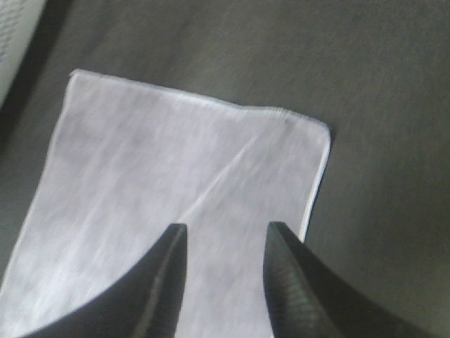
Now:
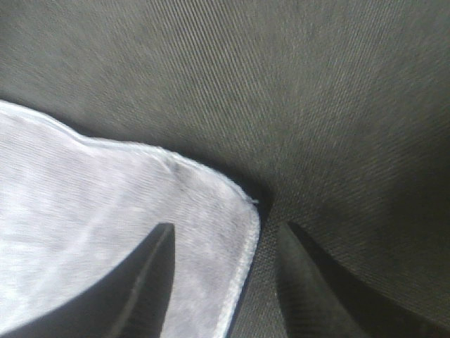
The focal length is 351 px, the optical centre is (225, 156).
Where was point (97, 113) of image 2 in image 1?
[238, 92]
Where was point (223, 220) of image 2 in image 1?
[305, 137]
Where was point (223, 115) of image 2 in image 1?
[304, 89]
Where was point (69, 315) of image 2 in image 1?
on the gripper
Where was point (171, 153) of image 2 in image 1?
[277, 108]
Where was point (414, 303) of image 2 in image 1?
[401, 167]
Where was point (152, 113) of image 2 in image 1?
[267, 90]
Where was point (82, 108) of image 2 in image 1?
[230, 90]
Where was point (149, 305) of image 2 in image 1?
on the gripper
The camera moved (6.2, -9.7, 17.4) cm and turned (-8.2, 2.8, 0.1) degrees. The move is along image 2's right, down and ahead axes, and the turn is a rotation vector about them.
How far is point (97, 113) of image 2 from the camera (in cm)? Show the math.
Same point in image 1: (238, 92)
Lens distortion: small
Corrected for the turn = (238, 92) rotated by (8.2, -2.8, -0.1) degrees = (221, 38)
Parallax in x = 221 − 97 = 124 px
Pixels from centre = 221 − 225 = -4 px
Depth = (focal length × move right − pixels from centre × move ahead) / parallax = (351 × 6.2 − (-4) × 17.4) / 124 = (2176.2 − (-69.6)) / 124 = 2245.8 / 124 = 18.1 cm
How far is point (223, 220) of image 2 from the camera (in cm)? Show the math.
Same point in image 1: (305, 137)
Lens distortion: small
Corrected for the turn = (305, 137) rotated by (8.2, -2.8, -0.1) degrees = (288, 86)
Parallax in y = 86 − 220 = -134 px
Pixels from centre = 86 − 156 = -70 px
Depth = (focal length × move down − pixels from centre × move ahead) / parallax = (351 × (-9.7) − (-70) × 17.4) / (-134) = (-3404.7 − (-1218)) / (-134) = -2186.7 / (-134) = 16.3 cm
